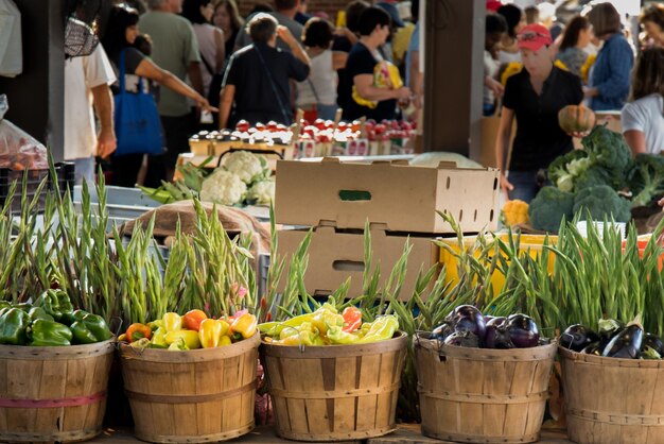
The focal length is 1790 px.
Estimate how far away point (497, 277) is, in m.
5.285
